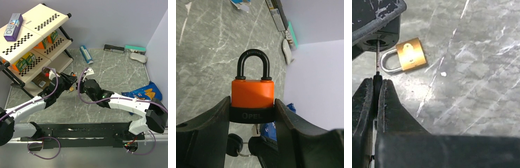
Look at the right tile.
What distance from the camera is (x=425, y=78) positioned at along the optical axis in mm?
341

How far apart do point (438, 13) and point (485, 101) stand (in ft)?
0.416

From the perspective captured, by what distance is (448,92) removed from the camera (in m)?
0.333

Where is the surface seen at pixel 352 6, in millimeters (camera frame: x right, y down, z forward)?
(-39, -37, 123)

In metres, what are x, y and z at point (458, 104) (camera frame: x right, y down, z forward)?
(0.025, 0.023, 0.329)

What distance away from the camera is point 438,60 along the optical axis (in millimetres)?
344

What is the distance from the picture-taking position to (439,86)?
33.6cm

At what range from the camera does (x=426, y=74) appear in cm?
34.1

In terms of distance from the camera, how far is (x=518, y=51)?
0.334 metres

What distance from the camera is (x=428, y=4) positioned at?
14.28 inches

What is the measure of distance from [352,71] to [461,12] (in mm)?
163

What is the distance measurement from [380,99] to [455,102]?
224mm

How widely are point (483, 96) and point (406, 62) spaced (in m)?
0.098

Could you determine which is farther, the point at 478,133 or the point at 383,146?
the point at 478,133

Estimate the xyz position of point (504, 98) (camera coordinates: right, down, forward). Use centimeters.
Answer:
(7.4, 1.5, 32.4)

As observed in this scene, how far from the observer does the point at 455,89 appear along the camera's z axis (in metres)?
0.333

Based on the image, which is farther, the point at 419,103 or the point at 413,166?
the point at 419,103

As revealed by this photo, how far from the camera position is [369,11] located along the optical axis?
4.97 inches

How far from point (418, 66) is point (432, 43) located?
0.035 metres

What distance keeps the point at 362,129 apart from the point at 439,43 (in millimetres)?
276
